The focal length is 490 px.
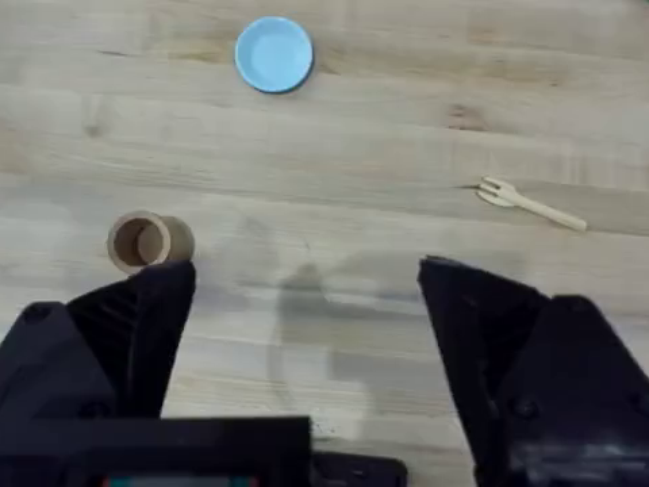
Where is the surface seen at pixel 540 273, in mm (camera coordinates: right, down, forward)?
(216, 30, 508)

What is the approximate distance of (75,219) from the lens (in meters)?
0.493

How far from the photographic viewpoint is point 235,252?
497 mm

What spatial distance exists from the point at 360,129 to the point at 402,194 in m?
0.079

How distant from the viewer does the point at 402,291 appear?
19.72 inches

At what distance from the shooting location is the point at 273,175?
503 mm

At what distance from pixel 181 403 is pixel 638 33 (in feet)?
1.981

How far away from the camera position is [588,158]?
0.516 metres

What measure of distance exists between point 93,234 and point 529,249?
0.441m

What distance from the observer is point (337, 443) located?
0.491 meters

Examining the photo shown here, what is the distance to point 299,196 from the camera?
1.648 feet

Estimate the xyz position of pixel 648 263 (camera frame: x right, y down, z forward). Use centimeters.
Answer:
(32.6, 2.0, 51.3)

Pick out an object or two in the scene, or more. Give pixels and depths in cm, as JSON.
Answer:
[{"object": "fork", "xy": [530, 204], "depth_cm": 50.6}, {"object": "wooden cup", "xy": [146, 242], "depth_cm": 47.1}, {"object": "light blue plate", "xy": [275, 54], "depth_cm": 50.4}]

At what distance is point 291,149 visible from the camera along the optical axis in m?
0.505

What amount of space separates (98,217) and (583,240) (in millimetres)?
493
